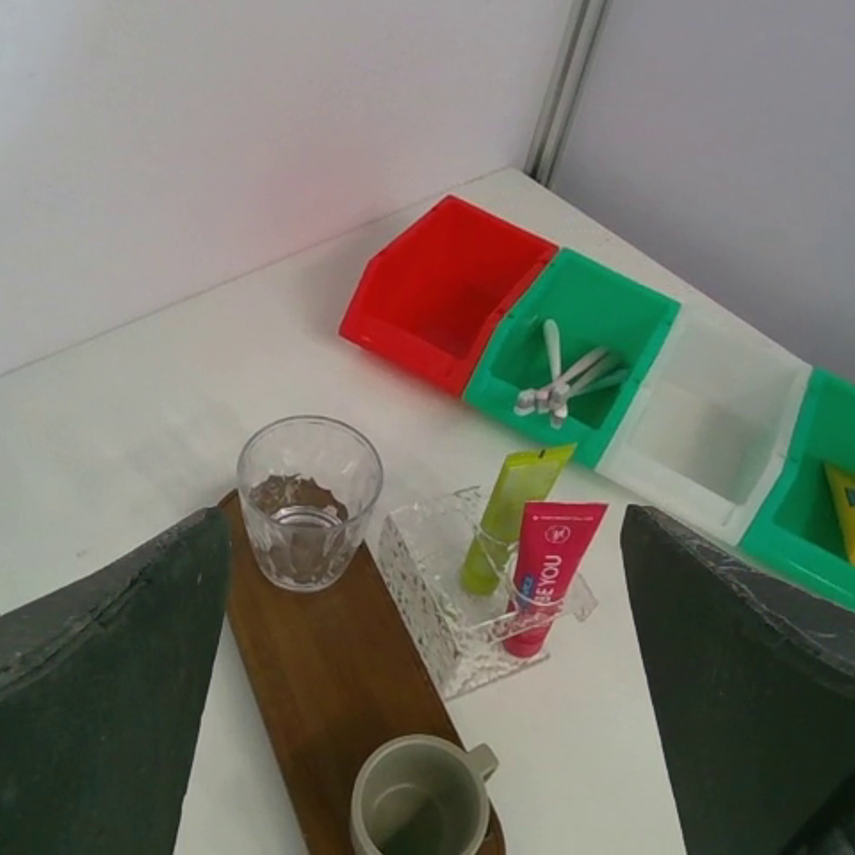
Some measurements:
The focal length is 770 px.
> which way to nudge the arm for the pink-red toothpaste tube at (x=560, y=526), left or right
Right
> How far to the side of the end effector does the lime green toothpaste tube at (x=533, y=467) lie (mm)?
Right by 58 mm
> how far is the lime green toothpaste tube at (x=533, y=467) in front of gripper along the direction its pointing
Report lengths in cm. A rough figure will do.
18 cm
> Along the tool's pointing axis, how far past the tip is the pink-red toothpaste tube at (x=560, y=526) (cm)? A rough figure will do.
15 cm
